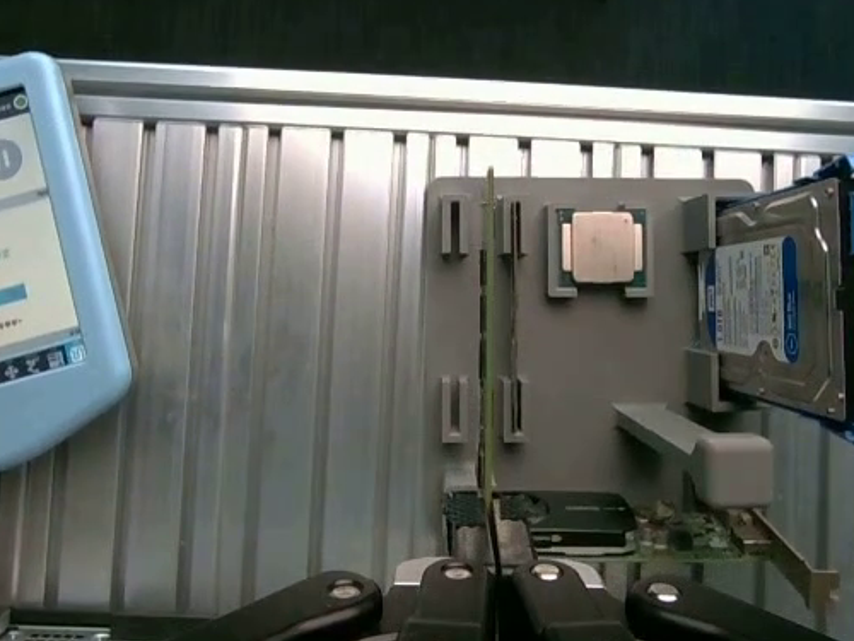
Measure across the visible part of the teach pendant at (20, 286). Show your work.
True size ≈ 22.9 cm
Endpoints: (20, 55), (20, 462)
Size in the image = 462 - 55 = 407 px
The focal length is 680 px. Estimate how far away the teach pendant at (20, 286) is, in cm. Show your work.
Depth = focal length × true size / size in the image = 680 × 22.9 / 407 = 38.3 cm
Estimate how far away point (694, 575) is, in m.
0.423
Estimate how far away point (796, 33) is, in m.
1.331
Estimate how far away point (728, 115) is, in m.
0.434
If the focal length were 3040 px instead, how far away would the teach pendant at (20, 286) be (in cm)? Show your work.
Depth = focal length × true size / size in the image = 3040 × 22.9 / 407 = 171.0 cm
